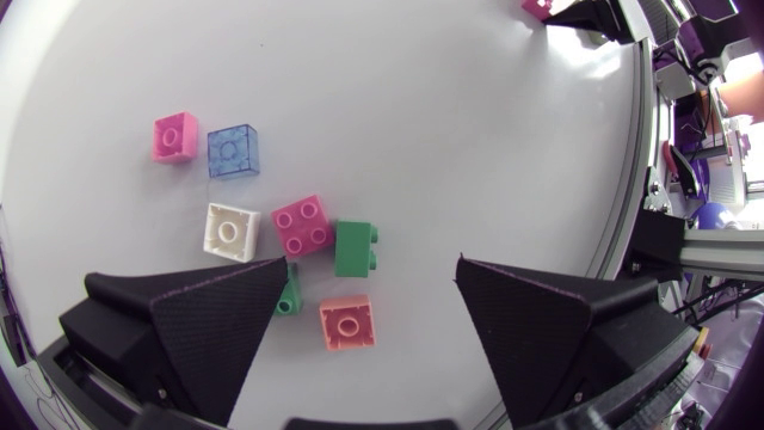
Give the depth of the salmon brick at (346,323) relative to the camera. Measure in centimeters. 15.6
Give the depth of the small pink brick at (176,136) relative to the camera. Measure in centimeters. 15.0
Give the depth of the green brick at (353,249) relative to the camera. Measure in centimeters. 14.6
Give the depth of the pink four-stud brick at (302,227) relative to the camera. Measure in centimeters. 15.6
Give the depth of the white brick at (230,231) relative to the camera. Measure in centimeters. 15.8
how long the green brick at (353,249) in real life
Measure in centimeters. 3.1
